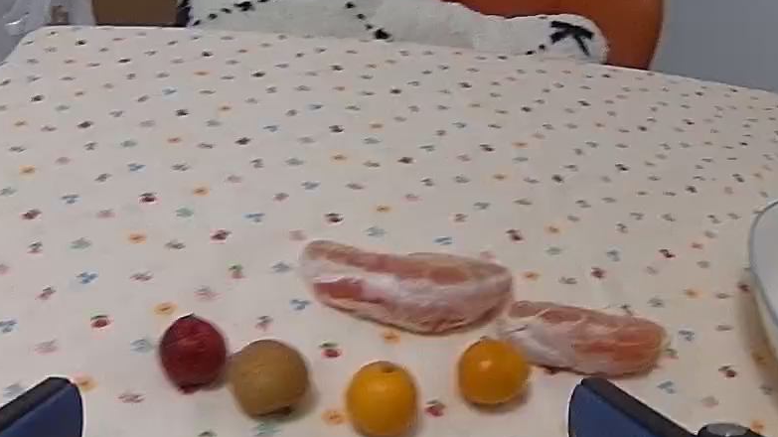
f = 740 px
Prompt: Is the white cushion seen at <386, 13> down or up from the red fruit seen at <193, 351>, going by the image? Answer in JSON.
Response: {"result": "up"}

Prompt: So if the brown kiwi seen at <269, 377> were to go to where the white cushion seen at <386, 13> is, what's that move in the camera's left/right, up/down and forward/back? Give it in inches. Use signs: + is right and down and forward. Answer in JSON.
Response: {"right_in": 3.1, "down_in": -10.4, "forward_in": 21.1}

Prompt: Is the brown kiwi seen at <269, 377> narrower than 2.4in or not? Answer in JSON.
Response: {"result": true}

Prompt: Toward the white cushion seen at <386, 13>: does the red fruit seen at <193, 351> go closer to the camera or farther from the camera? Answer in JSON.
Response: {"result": "farther"}

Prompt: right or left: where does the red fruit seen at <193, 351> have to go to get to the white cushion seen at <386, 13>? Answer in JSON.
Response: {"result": "right"}

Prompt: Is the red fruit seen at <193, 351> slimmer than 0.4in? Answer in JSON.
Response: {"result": false}

